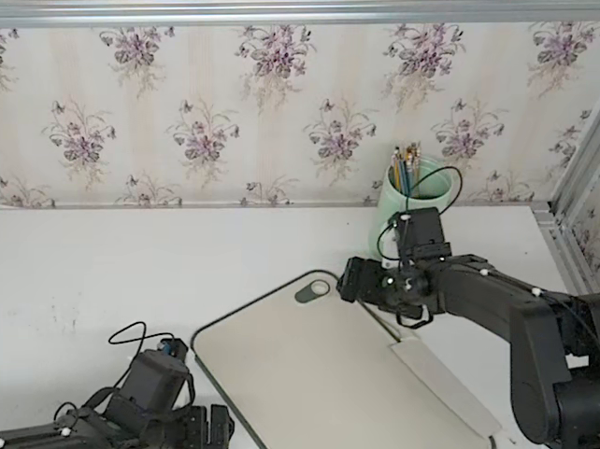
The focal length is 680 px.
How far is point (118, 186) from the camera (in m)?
1.235
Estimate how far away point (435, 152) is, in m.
1.194
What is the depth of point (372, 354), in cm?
102.1
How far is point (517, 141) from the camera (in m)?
1.185
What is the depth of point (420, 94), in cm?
111.5
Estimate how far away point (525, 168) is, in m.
1.223
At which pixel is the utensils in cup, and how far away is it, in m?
(406, 162), 1.049 m
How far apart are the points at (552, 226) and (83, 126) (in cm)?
86.1
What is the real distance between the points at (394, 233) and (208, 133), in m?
0.399
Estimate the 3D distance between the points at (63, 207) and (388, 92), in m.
0.605
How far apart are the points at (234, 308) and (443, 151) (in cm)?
47.3
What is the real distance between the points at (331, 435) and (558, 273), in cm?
51.6
